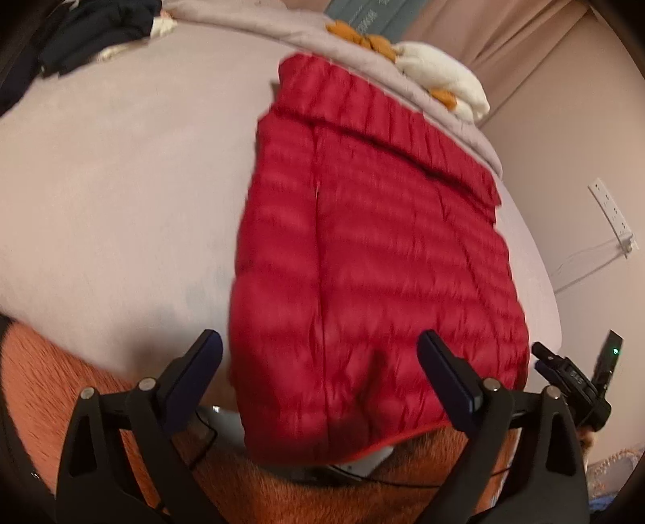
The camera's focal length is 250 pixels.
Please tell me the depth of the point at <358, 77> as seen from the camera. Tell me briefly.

The point at <358, 77> sits 283 mm from the camera.

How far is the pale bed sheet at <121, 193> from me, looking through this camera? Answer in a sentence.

The depth at the pale bed sheet at <121, 193> is 125 mm.

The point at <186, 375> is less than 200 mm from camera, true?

Yes.

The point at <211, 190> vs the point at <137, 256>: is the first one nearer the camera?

No.

